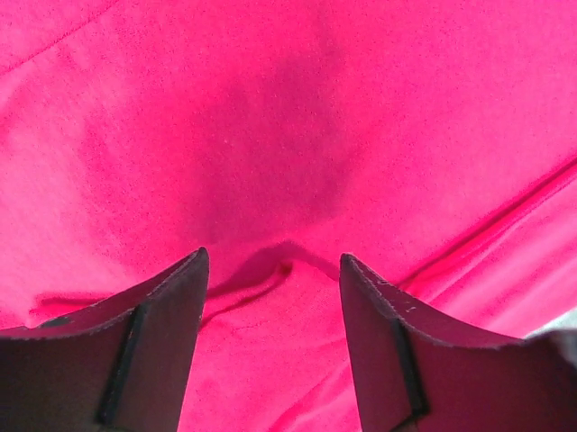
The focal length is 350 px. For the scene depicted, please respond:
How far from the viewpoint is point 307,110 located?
0.489 ft

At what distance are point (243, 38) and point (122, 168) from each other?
0.226ft

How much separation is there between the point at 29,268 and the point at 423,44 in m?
0.192

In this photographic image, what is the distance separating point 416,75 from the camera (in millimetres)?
156

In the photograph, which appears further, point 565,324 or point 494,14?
point 565,324

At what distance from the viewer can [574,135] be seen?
0.645 ft

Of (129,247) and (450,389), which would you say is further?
(129,247)

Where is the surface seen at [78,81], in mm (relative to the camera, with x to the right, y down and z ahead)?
(-73, -48, 123)

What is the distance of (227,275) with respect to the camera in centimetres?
17.1

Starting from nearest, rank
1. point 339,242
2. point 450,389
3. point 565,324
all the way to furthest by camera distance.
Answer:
point 450,389 → point 339,242 → point 565,324

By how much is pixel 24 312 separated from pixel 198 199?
0.297 feet

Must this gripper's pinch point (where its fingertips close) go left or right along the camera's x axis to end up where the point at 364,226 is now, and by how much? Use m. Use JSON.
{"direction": "right", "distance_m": 0.046}

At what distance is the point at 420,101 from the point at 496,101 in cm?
4.4

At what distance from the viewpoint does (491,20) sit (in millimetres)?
155

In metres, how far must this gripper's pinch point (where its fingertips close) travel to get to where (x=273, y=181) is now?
0.035

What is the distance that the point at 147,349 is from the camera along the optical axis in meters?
0.087

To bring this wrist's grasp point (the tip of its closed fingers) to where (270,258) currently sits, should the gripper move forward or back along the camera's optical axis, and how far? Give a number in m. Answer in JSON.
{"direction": "forward", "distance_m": 0.025}

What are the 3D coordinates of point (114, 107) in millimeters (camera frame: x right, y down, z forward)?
(-64, -41, 129)

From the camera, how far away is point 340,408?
233 millimetres

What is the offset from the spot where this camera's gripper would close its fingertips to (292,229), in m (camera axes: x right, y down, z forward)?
(0.008, -0.012, 0.021)

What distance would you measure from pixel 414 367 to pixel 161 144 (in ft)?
0.389

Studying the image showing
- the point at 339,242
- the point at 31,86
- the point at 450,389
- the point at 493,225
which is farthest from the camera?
the point at 493,225

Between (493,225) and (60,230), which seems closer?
(60,230)

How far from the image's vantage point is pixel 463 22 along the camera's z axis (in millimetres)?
152

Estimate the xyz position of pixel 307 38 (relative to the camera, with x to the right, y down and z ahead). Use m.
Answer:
(0.008, -0.071, 0.137)

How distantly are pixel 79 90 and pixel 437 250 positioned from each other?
0.623 ft

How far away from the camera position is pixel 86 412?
6.6 cm
